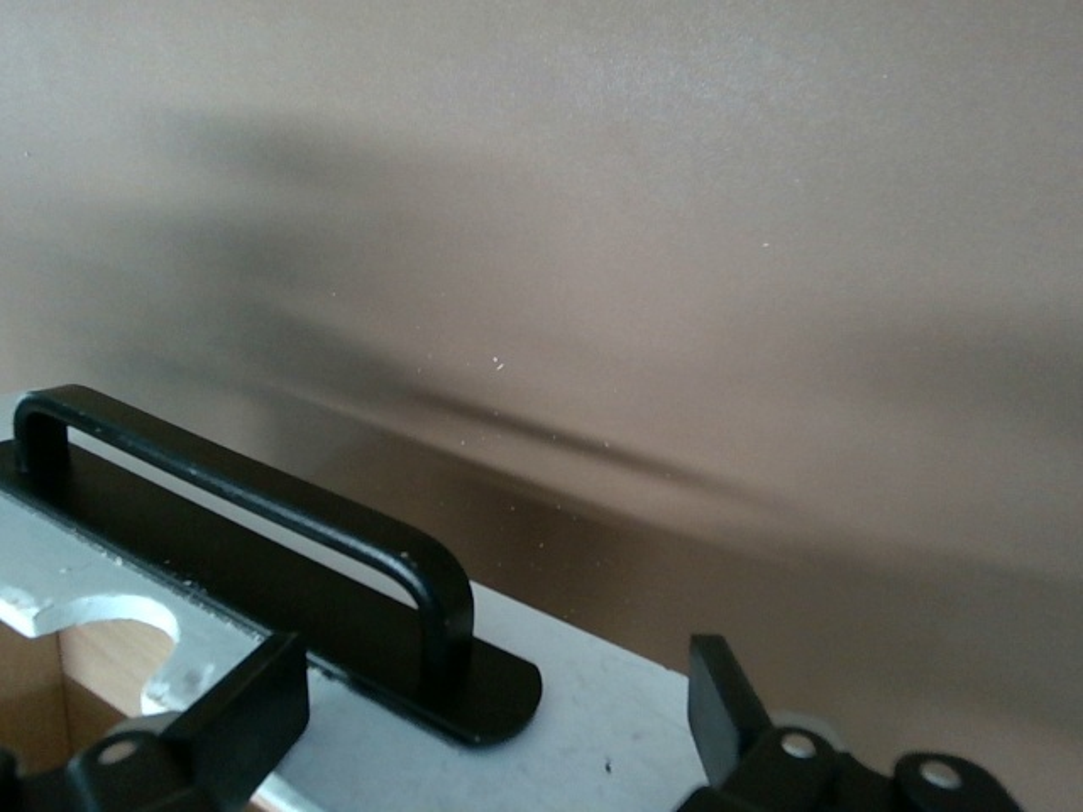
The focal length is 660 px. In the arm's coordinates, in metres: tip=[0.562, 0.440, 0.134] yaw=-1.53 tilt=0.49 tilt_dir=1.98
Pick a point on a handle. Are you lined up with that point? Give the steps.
Handle: at (335, 523)
Going straight down, the gripper lands at: (502, 646)
Gap right in the image ≈ -0.035 m
Gap up in the image ≈ 0.034 m
Image right, in the arm's axes = (cos(yaw), sin(yaw)) = (cos(-1.53), sin(-1.53)) = (0.041, -0.999)
Image up, in the arm's axes = (-sin(yaw), cos(yaw)) = (0.999, 0.041)
Move = gap right × image right + gap up × image up = -0.035 × (0.041, -0.999) + 0.034 × (0.999, 0.041) = (0.033, 0.036) m
Target = tip + move = (0.562, 0.440) + (0.033, 0.036) = (0.595, 0.476) m
Distance to move = √(0.033² + 0.036²) = 0.049 m
Lined up (within 0.02 m)? 0.049 ≥ 0.02, so no
